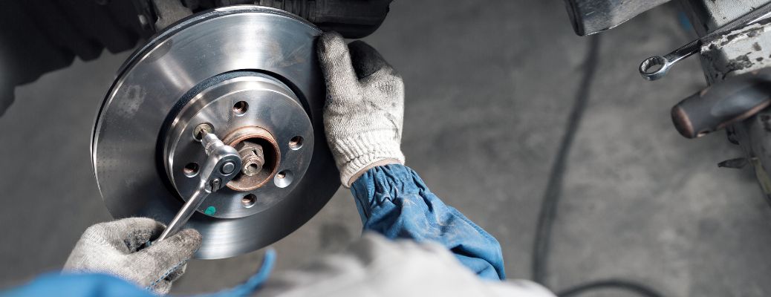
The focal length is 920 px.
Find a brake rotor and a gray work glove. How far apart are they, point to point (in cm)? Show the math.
Brake rotor: pixel (237, 107), depth ~ 92.1 cm
Gray work glove: pixel (361, 105), depth ~ 96.9 cm
Gap in the image plane ~ 12.3 cm
Depth gap = 96.9 - 92.1 = 4.8 cm
Distance = sqrt(gap in the image plane**2 + depth gap**2) = sqrt(12.3**2 + 4.8**2) = 13.2 cm
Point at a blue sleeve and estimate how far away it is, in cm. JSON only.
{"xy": [423, 218], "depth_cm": 89.6}
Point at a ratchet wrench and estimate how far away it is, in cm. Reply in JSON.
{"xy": [207, 179], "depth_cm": 88.3}
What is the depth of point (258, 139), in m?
0.94
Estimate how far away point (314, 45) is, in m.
0.95
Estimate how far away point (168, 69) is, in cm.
88.9
